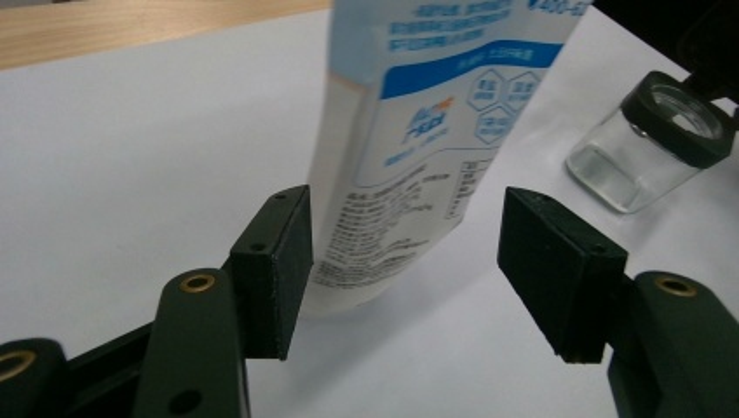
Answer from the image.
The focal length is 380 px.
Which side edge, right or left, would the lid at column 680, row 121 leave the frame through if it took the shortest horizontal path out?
right

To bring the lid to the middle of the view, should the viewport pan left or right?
right

